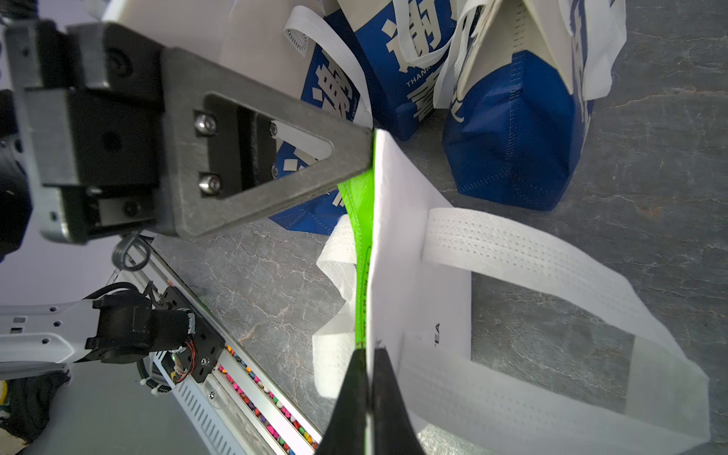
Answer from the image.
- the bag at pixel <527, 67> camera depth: 19.4 centimetres
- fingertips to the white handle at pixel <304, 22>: 25.4 centimetres
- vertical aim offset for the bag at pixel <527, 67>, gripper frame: 9.9 centimetres up
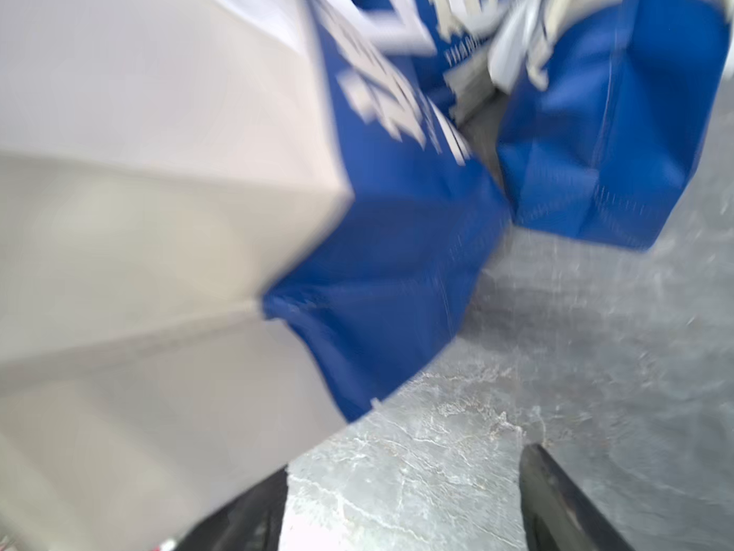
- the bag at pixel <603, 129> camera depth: 24.6 centimetres
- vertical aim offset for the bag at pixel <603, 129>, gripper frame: 5.6 centimetres up
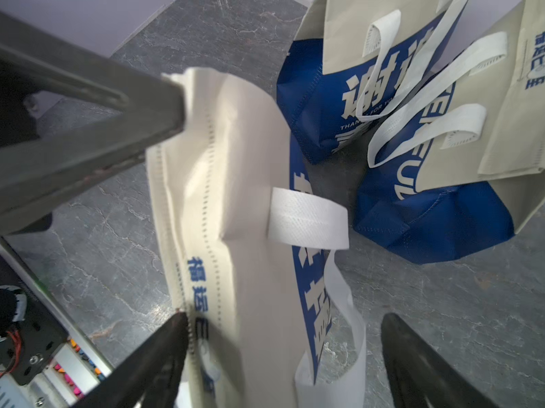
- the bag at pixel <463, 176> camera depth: 16.2 centimetres
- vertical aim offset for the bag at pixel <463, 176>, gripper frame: 2.8 centimetres up
